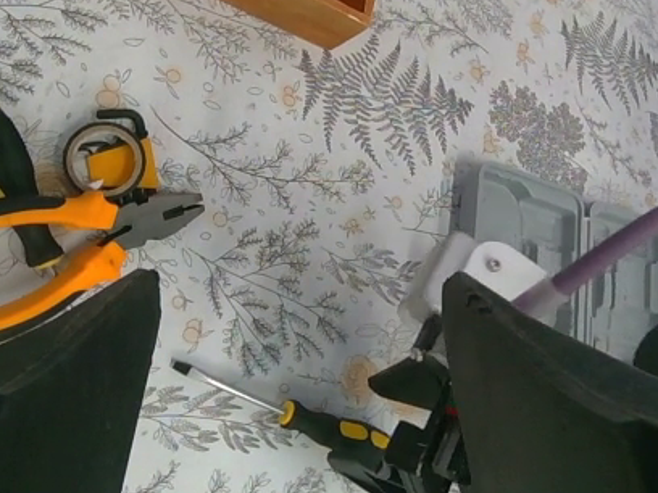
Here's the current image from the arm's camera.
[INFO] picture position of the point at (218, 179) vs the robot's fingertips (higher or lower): higher
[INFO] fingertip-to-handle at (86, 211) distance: 0.191 m
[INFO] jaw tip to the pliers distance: 0.205 m
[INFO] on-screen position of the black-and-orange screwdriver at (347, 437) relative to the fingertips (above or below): below
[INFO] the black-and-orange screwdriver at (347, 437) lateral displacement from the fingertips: 0.024 m to the right
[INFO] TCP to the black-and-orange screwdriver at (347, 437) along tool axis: 0.051 m
